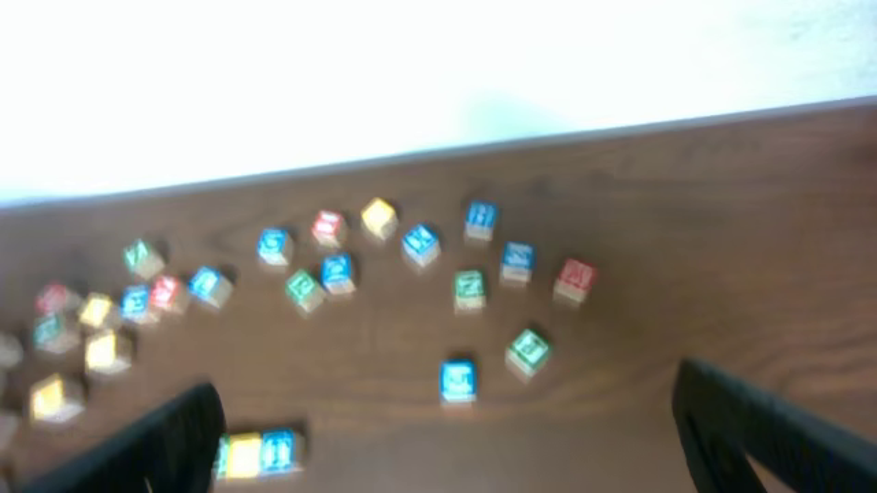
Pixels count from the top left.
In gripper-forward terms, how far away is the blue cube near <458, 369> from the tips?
Roughly 10.5 inches ahead of the tips.
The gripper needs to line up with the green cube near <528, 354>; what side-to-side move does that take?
Looks like 3.5 inches right.
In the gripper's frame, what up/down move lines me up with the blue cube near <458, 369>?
The up/down move of the end effector in its own frame that lines it up with the blue cube near <458, 369> is 8.5 inches down.
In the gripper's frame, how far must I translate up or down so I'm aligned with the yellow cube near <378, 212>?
The up/down offset of the yellow cube near <378, 212> from the tool axis, in the gripper's frame, is 4.5 inches down.
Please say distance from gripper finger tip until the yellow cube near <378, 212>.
The fingertips are 17.6 inches from the yellow cube near <378, 212>.
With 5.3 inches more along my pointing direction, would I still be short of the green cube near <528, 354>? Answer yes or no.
yes
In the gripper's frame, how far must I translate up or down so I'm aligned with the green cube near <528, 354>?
For the arm to point straight at the green cube near <528, 354>, its up/down shift in the gripper's frame is 8.0 inches down.
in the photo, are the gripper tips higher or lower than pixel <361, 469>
The gripper tips are higher in the photo.
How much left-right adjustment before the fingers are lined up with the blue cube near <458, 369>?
Approximately 0.8 inches right.
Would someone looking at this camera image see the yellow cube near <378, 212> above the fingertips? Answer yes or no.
Yes.
